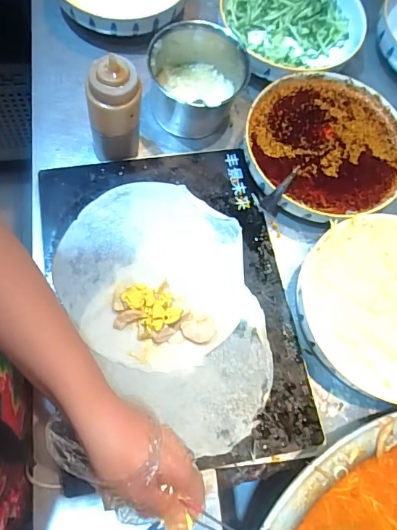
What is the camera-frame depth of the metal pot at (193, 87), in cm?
62.1
